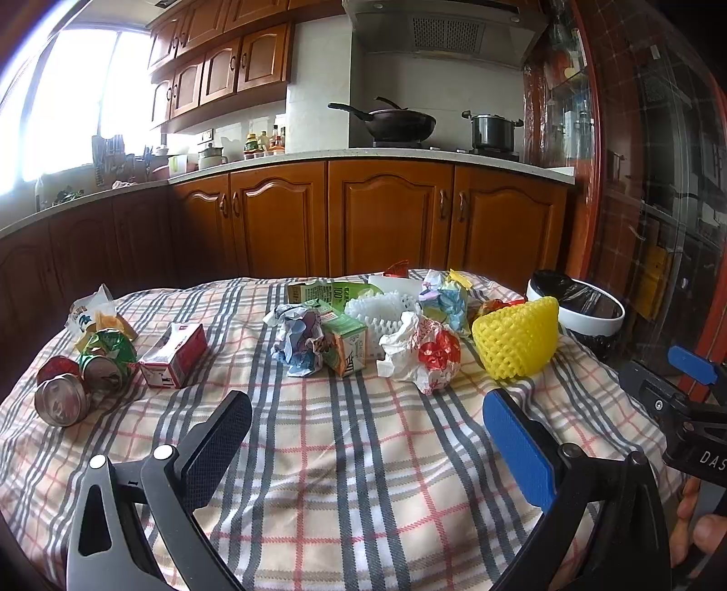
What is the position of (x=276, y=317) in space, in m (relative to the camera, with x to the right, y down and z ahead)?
(-0.089, 0.009, 0.277)

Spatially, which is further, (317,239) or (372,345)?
(317,239)

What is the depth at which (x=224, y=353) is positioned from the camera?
0.304 m

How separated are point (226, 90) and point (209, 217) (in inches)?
30.49

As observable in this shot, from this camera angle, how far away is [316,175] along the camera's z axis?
0.978 meters

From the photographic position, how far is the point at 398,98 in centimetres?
122.1

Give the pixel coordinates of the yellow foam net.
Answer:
[518, 339]

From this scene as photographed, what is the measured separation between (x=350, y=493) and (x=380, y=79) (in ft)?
5.618

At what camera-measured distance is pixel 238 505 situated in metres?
0.149

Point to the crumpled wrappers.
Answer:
(300, 341)

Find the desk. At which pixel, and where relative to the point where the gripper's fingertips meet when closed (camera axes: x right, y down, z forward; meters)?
(341,478), offset (-0.017, 0.090, 0.051)

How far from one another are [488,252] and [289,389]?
36.64 inches

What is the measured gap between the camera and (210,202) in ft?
3.598

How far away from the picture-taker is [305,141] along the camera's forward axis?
1.189 meters

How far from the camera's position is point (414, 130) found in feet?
3.348

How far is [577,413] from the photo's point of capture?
204mm

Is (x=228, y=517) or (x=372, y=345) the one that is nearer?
(x=228, y=517)

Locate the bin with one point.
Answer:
(586, 314)

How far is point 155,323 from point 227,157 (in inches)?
63.16

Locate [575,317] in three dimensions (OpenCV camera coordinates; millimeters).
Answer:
(321, 15, 349)

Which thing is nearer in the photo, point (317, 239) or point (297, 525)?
point (297, 525)
